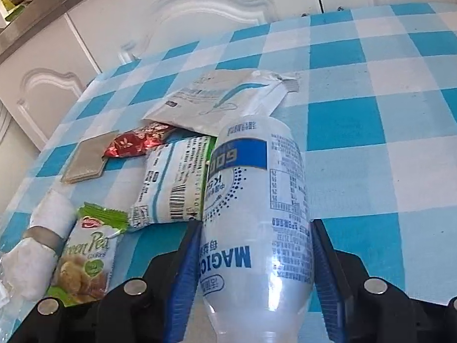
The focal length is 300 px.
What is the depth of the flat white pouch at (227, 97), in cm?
28.4
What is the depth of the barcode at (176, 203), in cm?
19.7
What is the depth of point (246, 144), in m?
0.116
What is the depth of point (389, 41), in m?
0.289
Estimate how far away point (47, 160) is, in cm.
33.4
